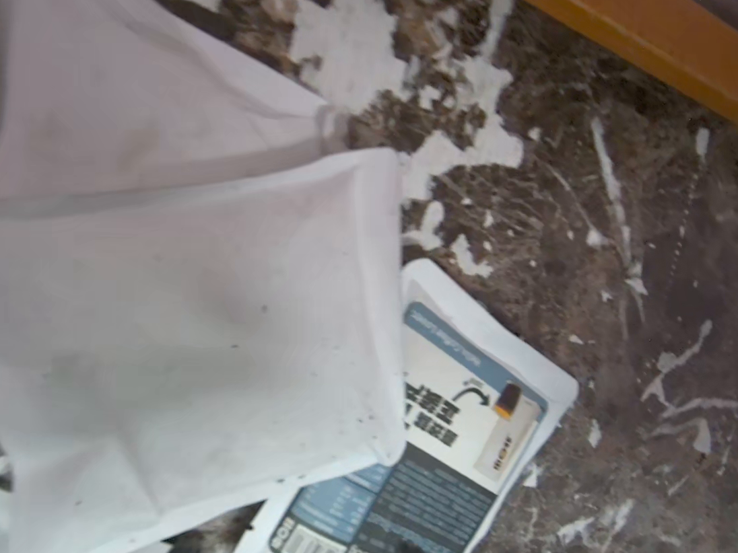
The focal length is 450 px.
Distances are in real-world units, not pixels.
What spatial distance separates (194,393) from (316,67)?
0.10 meters

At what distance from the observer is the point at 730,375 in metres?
0.25

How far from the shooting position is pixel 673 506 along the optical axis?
245 millimetres

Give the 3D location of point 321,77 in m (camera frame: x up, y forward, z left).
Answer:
(0.057, 0.143, 0.016)

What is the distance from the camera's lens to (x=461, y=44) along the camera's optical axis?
0.535 ft

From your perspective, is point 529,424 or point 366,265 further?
point 529,424

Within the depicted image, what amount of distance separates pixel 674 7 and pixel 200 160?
0.510 feet

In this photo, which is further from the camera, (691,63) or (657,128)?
(657,128)

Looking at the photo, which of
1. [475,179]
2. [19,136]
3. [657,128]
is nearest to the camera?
[19,136]

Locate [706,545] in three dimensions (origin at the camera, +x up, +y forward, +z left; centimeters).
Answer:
(-13.5, 26.2, -17.5)

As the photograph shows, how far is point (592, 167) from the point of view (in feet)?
0.64

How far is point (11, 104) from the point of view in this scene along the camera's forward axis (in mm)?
101

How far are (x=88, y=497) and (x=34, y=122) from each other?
0.09m

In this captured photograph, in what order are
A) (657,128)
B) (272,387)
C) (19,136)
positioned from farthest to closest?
(657,128), (272,387), (19,136)

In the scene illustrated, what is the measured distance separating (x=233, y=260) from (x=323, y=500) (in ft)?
0.28

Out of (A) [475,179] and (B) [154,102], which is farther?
(A) [475,179]

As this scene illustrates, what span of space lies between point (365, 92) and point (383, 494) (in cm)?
13.0

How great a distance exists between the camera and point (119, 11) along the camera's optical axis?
0.11 metres

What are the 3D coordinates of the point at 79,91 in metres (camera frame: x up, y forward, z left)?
(0.043, 0.107, 0.073)

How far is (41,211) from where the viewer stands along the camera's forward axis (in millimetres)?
103

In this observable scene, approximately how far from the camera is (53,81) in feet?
0.34

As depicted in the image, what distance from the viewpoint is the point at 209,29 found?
0.13m
